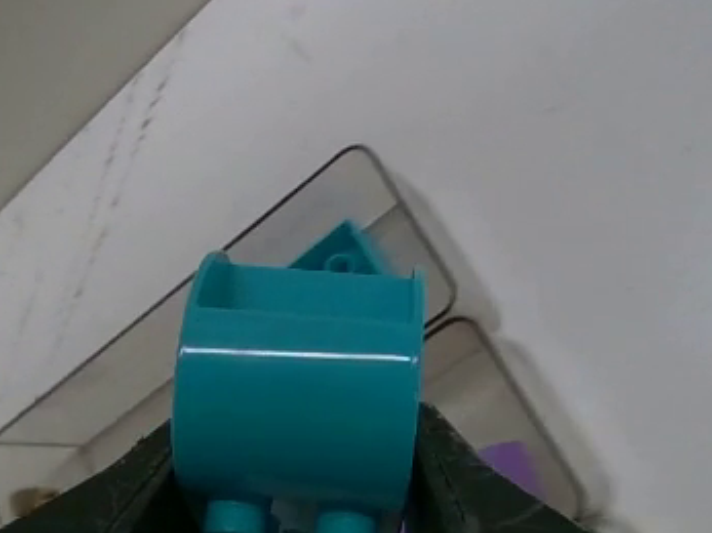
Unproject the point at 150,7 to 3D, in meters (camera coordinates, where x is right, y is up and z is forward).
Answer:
(-0.108, 0.135, 0.428)

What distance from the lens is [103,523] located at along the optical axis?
0.283 feet

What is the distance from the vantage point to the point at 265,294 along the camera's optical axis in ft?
0.418

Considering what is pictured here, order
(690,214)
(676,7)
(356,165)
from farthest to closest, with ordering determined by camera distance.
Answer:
(356,165) > (676,7) > (690,214)

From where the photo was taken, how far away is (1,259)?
18.48 inches

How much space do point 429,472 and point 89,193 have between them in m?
0.385

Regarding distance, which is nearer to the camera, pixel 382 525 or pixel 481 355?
pixel 382 525

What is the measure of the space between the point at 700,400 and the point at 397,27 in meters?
0.212

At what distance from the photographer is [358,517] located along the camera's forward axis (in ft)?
0.371

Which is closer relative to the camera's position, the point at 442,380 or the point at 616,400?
the point at 616,400

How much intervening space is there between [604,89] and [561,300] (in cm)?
8.8

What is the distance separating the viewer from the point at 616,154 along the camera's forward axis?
1.062 ft

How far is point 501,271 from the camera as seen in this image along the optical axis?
33.3 centimetres

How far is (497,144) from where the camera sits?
1.139 ft

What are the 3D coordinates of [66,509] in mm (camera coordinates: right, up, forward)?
(-34, -28, 91)

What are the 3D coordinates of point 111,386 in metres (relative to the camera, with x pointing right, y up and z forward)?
(-0.122, -0.060, 0.393)

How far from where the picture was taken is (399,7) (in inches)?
15.14

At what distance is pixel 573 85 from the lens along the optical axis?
33.8 cm

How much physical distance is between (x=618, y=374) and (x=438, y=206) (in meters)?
0.105

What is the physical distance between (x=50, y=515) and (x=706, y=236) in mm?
272

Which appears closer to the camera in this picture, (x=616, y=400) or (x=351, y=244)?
(x=616, y=400)

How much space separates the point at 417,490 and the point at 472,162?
10.13 inches

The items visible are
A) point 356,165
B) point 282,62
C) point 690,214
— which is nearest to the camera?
point 690,214
